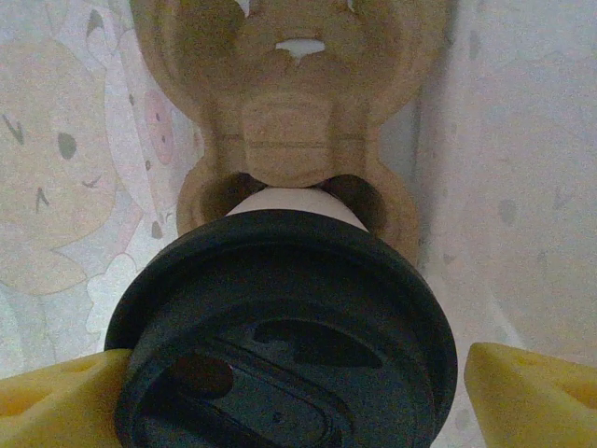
Q: The brown pulp carrier at (280, 112): how far in front of the fingers, along the direction the hand points, in cm?
A: 6.7 centimeters
Q: Operator question: how far should I jog the arm left/right and up/down to center on the takeout coffee at (280, 336), in cm?
A: left 0.5 centimeters, up 1.9 centimeters
Q: How far should you strafe to line up with the brown pulp carrier at (280, 112), in cm?
A: left 0.8 centimeters
Q: vertical distance from gripper axis to the brown pulp carrier at (280, 112) (gripper frame), in cm?
A: up 5.2 centimeters
